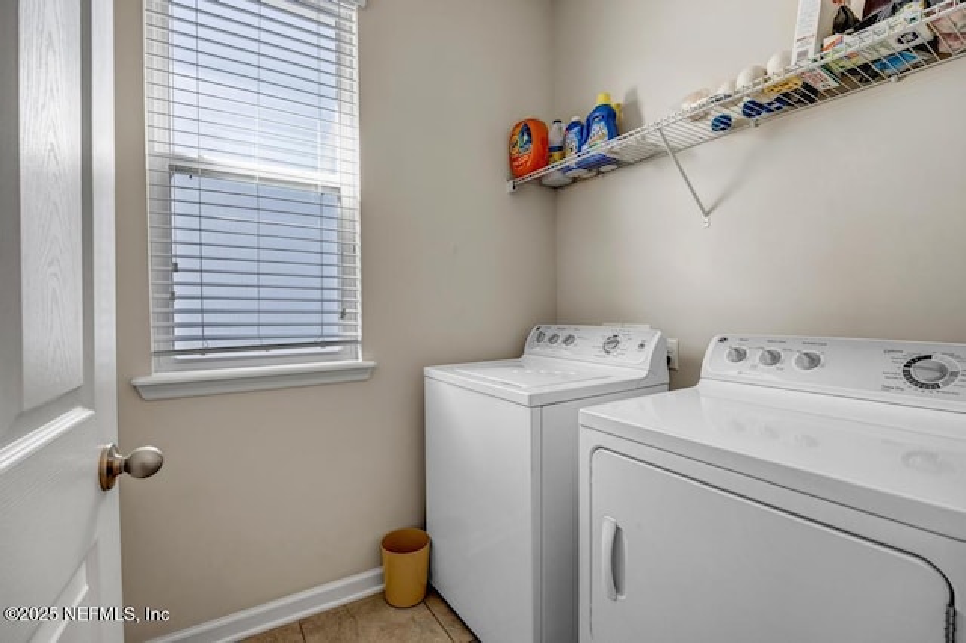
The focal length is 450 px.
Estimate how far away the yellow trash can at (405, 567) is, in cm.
171.2
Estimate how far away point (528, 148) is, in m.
2.011
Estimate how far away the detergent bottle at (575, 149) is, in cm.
192.1
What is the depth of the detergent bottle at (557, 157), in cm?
202.9
